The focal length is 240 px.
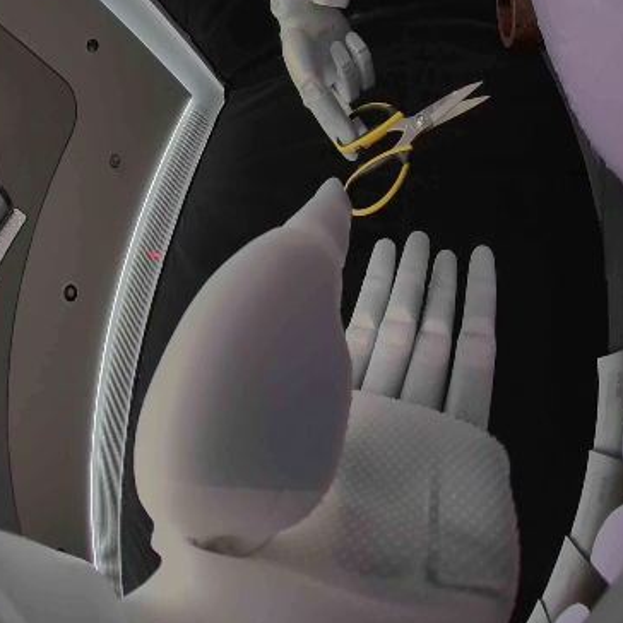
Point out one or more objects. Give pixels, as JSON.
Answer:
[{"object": "scissors", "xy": [396, 153]}]

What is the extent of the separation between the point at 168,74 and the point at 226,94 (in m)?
0.454

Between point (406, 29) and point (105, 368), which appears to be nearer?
point (406, 29)

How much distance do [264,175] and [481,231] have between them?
852mm

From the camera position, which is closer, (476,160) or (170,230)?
(476,160)

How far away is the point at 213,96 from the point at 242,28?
1.511ft

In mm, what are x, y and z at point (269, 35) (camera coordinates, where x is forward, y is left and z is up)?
(927, 242, 1266)

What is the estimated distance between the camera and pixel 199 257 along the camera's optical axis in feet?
3.476

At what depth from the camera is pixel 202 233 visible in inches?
42.82

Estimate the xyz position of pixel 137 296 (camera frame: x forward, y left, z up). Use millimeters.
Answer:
(1130, 1015, 40)

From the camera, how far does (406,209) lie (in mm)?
597

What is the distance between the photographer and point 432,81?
1.942 feet

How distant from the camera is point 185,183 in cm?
126.7

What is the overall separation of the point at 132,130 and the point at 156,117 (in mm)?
172

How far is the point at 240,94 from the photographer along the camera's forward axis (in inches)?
48.82

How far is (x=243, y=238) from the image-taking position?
2.995 feet

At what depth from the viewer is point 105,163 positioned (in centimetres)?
83.1

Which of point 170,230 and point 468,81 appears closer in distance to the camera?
point 468,81
